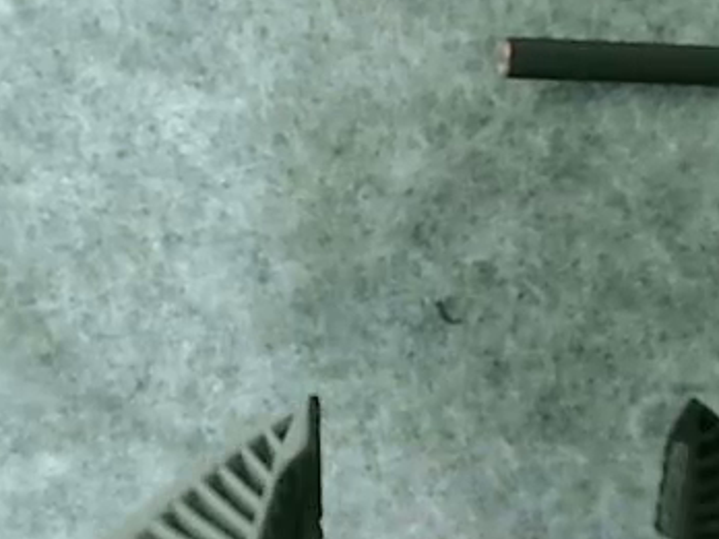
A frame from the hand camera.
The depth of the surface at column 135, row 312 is 0.139 meters.
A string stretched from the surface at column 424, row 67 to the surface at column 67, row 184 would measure 0.054 meters.
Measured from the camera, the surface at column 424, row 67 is 0.131 meters away.
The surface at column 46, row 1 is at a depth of 0.135 meters.
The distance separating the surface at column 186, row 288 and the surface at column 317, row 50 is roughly 0.039 meters.
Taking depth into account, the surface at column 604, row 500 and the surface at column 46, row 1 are 0.107 meters apart.
